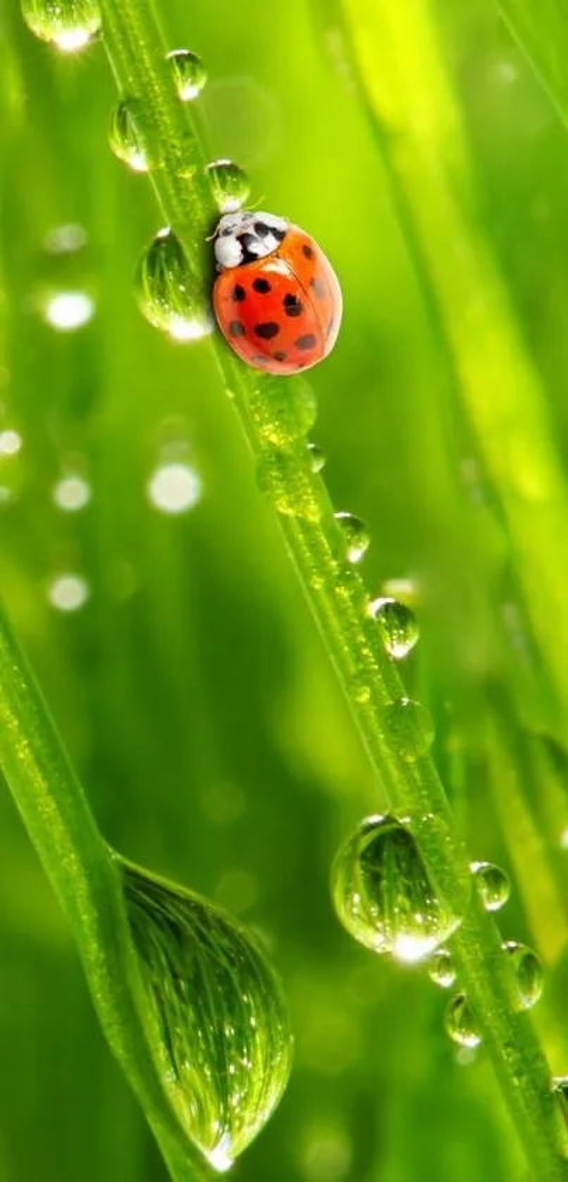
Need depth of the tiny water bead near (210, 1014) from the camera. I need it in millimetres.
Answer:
The depth is 78 mm.
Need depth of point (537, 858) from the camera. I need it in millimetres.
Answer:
The depth is 93 mm.
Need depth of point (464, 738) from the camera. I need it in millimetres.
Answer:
The depth is 95 mm.
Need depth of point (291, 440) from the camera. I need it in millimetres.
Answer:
The depth is 78 mm.
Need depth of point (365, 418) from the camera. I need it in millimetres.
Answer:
The depth is 105 mm.
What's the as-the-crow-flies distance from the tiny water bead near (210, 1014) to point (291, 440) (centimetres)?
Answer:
My estimate is 2.3 cm.
